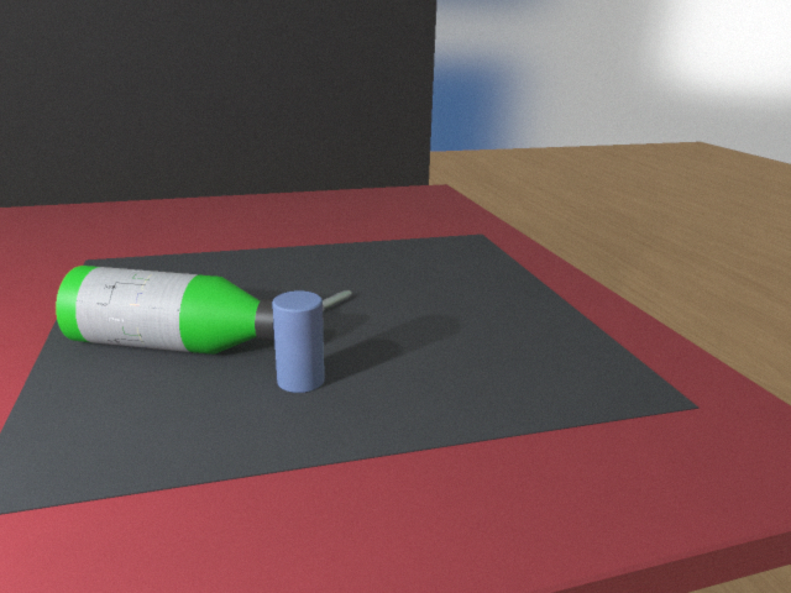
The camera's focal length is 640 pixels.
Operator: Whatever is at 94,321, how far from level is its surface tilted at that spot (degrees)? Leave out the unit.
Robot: 89
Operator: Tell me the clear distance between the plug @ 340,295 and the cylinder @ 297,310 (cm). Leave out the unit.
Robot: 8.1
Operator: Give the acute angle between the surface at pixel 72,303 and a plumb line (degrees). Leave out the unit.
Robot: 26
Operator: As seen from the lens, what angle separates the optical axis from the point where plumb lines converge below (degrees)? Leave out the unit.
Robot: 66
